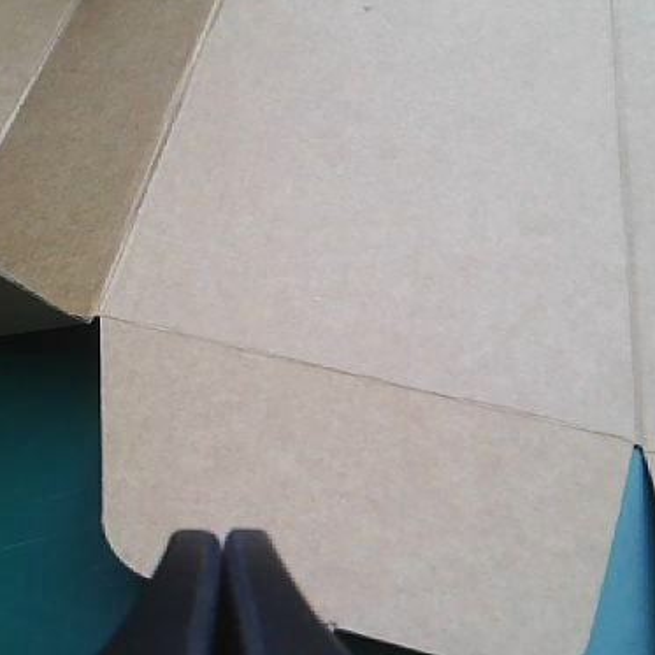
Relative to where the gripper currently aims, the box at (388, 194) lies 73 millimetres to the right and 11 millimetres up.
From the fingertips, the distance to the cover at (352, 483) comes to 161 millimetres.
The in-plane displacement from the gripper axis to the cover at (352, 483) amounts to 44 millimetres to the right and 61 millimetres down.
